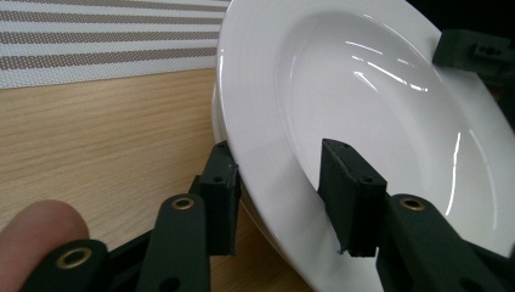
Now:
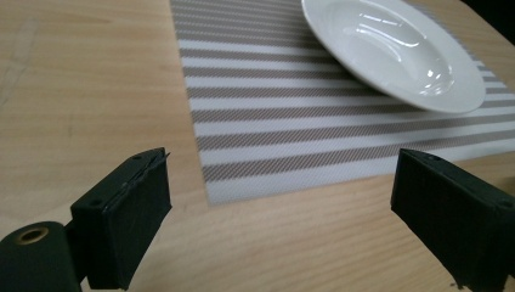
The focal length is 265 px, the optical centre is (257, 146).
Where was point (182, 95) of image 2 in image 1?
out of view
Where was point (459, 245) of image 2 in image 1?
on the gripper
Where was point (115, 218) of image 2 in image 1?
on the gripper
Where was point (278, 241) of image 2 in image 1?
out of view
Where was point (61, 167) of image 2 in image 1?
out of view
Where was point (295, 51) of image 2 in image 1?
out of view
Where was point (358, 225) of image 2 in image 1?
out of view
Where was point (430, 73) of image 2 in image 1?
out of view
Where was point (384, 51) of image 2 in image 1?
out of view
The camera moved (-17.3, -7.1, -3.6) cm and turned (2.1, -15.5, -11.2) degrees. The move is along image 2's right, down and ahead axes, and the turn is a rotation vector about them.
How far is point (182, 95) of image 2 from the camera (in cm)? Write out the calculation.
Match in image 1: out of view, so can't triangulate
Estimated depth ≈ 19.6 cm
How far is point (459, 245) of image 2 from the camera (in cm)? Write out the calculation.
Match in image 1: it moves with the camera, so can't triangulate
Estimated depth ≈ 7.0 cm
